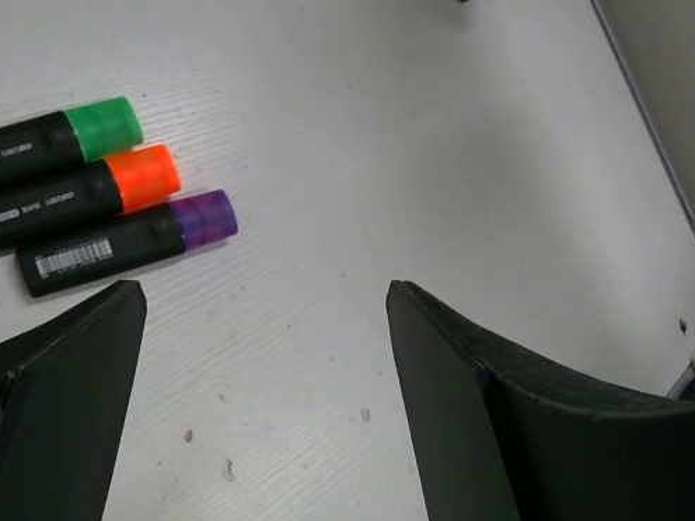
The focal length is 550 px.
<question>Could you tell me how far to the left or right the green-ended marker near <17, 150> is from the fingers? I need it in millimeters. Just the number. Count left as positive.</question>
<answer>112</answer>
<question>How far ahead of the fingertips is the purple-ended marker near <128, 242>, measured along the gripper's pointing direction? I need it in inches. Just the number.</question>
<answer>3.0</answer>
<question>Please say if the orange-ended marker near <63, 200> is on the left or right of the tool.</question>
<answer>left</answer>
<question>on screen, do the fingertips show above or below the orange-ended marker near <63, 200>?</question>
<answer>below</answer>
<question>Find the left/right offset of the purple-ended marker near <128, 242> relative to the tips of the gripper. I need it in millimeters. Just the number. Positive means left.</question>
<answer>68</answer>
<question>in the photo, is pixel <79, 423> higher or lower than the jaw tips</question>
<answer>lower</answer>
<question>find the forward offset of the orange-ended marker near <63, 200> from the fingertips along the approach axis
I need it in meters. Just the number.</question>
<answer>0.084</answer>
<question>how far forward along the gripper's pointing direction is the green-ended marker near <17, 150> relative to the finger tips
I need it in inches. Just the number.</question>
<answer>3.8</answer>
